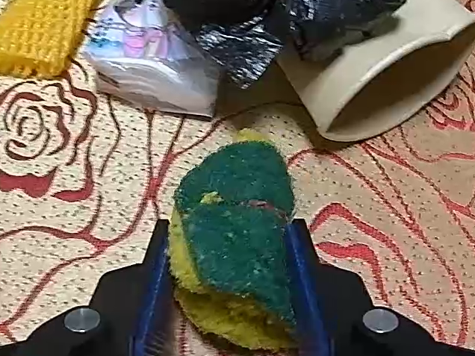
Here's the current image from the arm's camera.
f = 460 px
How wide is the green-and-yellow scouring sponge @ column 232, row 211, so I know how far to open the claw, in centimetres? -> 2.9cm
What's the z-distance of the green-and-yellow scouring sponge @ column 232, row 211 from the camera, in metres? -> 0.119m
